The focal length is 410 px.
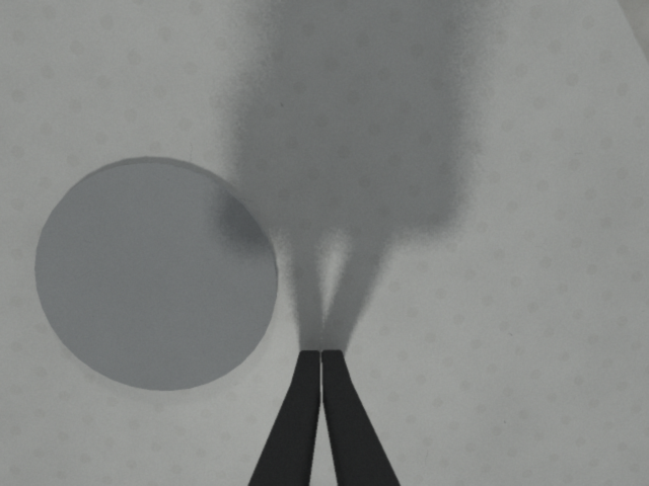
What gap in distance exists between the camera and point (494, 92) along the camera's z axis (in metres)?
0.144

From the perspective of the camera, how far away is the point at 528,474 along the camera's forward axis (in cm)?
17.9

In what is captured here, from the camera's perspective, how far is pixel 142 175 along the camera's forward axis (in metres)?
0.142

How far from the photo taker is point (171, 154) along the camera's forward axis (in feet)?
0.475

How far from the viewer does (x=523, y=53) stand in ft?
0.463

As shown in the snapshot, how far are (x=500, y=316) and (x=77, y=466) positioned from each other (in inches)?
7.30

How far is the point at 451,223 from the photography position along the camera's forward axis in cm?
15.3

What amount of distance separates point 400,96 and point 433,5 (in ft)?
0.101

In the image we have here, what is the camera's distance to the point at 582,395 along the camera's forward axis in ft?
0.561

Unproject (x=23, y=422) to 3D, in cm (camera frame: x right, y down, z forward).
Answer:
(-12.2, 7.3, 16.6)

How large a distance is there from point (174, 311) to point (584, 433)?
179 mm

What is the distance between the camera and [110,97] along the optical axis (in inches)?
5.52

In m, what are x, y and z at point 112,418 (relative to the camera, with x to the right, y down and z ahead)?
(-0.087, 0.072, 0.167)

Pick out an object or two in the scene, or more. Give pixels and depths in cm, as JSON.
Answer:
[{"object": "coaster", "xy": [156, 276], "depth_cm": 15.0}]
